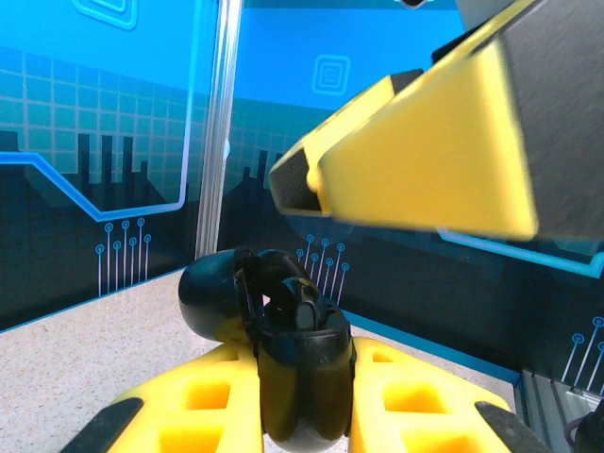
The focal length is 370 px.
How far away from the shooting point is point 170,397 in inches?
2.53

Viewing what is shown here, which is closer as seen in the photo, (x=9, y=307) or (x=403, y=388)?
(x=403, y=388)

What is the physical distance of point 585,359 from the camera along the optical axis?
0.613 meters

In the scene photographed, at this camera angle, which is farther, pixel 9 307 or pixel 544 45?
pixel 9 307

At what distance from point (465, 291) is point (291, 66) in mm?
572

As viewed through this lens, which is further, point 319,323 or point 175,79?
point 175,79

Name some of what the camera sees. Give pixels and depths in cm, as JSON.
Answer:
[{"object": "black charging case", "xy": [299, 374], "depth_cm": 7.0}]

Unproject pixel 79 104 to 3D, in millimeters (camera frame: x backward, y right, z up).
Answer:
(-590, -360, 197)

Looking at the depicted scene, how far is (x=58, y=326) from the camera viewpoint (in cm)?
57.7

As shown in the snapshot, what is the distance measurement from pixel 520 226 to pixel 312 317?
4.4 cm

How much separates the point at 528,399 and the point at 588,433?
25.6cm

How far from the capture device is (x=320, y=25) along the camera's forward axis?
0.731 metres

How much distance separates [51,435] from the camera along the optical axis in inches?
15.29

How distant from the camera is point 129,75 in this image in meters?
0.653

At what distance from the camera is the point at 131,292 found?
0.718m

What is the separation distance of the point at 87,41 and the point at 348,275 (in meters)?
0.630

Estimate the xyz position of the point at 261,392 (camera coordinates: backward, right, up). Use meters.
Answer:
(-0.072, -0.008, -0.033)

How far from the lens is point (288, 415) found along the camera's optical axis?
62 mm
